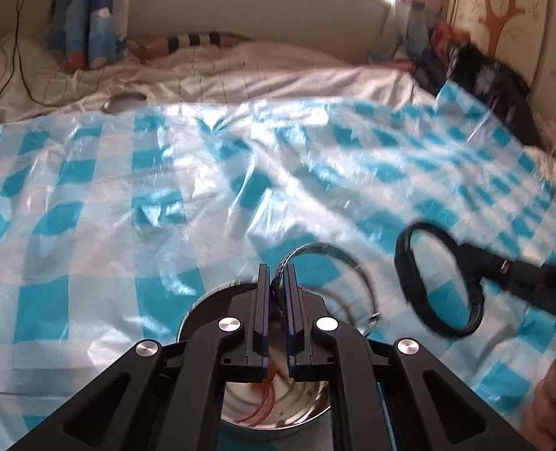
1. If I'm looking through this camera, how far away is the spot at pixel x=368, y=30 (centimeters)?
95.1
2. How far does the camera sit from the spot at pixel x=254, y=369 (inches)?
2.7
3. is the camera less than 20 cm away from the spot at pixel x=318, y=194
no
